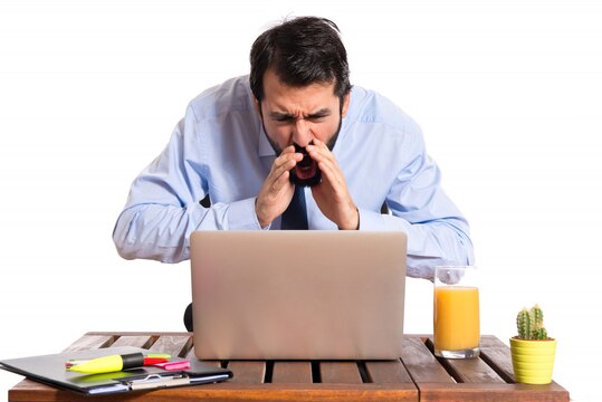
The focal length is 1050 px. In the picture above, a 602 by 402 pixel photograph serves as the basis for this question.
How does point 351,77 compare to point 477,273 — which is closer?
point 477,273

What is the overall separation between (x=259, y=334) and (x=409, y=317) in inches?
73.8

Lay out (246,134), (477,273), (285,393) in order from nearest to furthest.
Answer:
(285,393) < (477,273) < (246,134)

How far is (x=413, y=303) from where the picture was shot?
3.86 metres

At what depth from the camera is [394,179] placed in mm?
3204

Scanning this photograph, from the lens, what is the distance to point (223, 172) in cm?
317

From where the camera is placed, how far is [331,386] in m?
1.82

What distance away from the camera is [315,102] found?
2791 millimetres

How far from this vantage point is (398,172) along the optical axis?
10.5 feet

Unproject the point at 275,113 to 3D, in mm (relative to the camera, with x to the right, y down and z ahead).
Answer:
(-69, -236, 2819)

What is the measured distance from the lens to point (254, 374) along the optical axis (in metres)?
1.92

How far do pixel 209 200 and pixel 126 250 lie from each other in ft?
1.23

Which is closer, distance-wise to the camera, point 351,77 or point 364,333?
point 364,333

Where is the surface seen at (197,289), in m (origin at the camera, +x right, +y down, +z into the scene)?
(-0.20, 0.17, 2.04)

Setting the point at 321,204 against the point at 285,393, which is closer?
the point at 285,393

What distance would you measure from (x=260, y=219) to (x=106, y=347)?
669mm

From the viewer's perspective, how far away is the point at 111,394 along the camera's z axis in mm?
1766

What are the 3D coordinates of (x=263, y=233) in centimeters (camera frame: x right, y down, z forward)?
(-7, 6, 200)

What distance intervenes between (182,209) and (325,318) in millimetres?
1024

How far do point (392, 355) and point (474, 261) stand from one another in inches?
40.0

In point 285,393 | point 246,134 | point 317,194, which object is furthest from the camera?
point 246,134

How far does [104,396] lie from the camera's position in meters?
1.76

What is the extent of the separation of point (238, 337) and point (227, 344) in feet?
0.09
